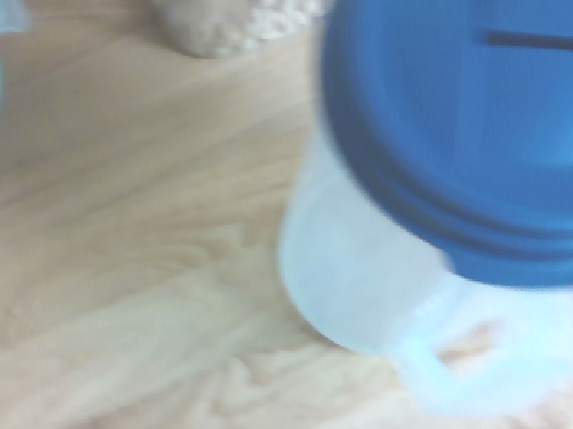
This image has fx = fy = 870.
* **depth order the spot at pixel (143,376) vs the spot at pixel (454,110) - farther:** the spot at pixel (143,376)
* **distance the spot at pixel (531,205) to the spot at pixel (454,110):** 33 mm
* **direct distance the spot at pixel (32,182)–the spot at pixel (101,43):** 91 mm
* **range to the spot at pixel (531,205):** 238 mm
